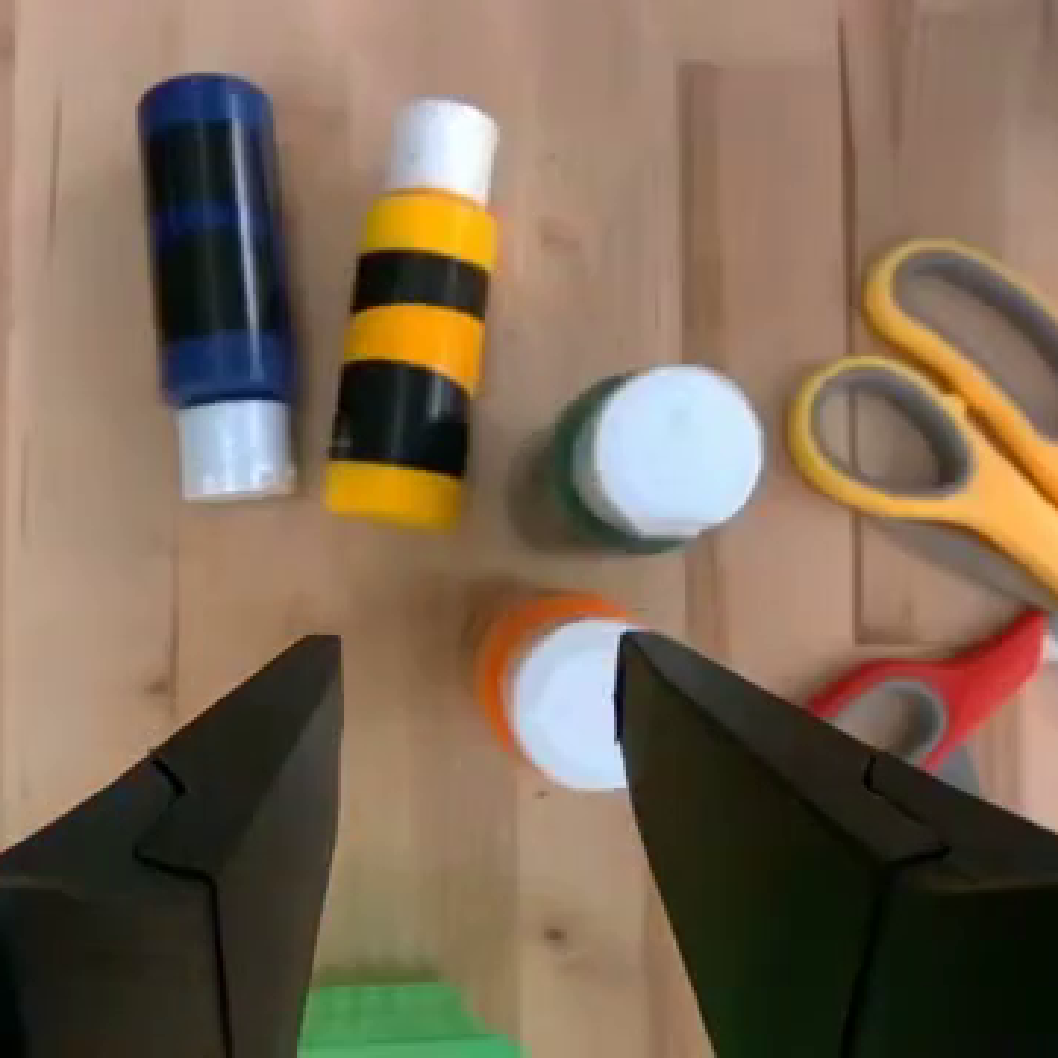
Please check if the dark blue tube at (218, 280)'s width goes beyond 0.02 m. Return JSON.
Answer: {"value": true}
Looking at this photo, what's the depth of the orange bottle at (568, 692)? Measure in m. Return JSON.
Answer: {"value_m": 0.150}
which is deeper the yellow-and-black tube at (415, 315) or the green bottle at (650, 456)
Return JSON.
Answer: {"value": "yellow-and-black tube"}
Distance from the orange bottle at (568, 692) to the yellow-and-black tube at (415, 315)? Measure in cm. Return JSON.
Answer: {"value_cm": 10.4}
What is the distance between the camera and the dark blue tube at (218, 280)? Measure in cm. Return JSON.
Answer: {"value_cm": 22.1}
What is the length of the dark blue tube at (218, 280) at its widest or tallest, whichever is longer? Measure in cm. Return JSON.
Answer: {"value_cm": 9.9}
